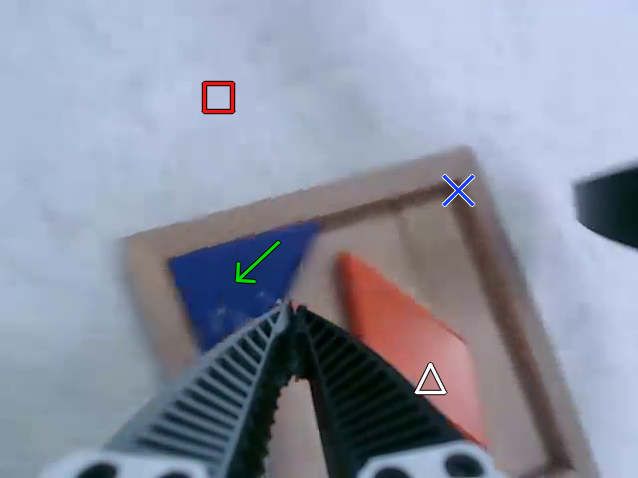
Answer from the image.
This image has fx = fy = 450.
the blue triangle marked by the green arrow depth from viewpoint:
152 mm
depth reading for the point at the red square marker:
160 mm
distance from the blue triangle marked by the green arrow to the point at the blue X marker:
90 mm
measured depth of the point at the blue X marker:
174 mm
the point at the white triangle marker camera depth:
160 mm
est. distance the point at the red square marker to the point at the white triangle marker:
125 mm
